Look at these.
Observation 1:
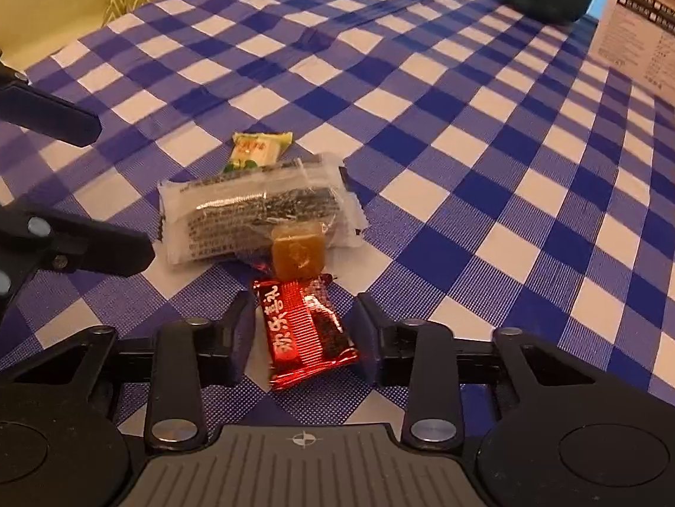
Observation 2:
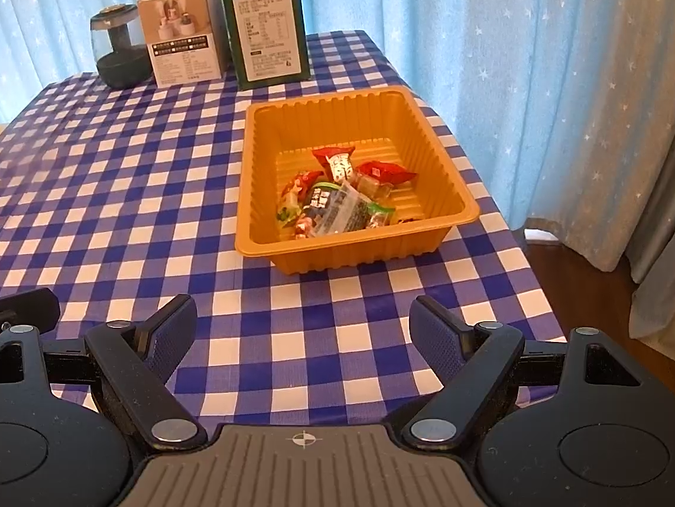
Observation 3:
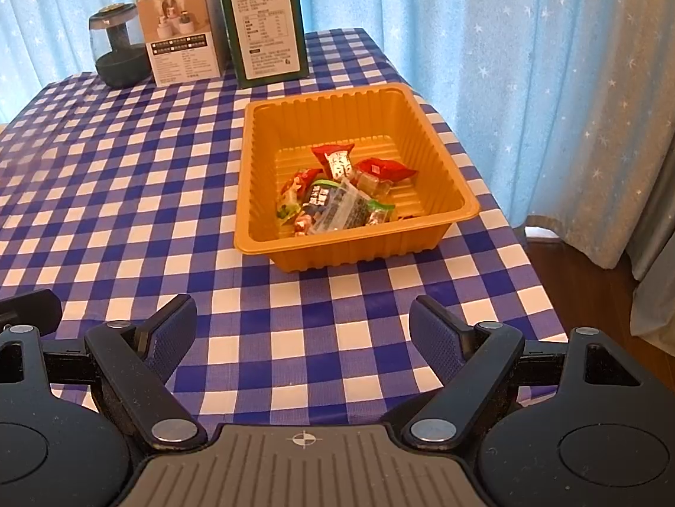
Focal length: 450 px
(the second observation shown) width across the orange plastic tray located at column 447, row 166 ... 218 millimeters
